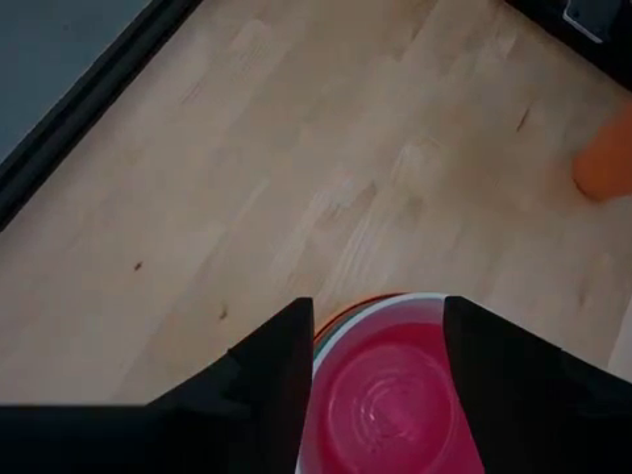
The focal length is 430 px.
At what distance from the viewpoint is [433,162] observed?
14.63 inches

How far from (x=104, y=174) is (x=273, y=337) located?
287 mm

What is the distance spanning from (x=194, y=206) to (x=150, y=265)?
0.175 feet

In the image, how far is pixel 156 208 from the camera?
320 millimetres

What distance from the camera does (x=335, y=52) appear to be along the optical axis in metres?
0.376

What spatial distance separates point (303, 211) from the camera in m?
0.341

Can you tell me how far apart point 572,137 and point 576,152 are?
15mm

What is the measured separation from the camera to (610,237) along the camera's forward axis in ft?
1.281

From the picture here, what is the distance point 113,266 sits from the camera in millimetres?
306

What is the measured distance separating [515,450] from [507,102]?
1.311 ft

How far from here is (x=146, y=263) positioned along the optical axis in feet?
1.020

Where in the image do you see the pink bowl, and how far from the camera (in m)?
(383, 394), 0.274 m

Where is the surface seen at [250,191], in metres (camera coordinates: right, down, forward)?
(-0.050, -0.035, 0.336)

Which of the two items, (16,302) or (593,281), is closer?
(16,302)

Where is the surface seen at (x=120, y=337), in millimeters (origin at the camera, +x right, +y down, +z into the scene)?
(-134, 69, 298)

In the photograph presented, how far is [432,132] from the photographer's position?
378 mm

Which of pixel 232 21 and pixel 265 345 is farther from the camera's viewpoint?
pixel 232 21

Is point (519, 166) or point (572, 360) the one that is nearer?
point (572, 360)
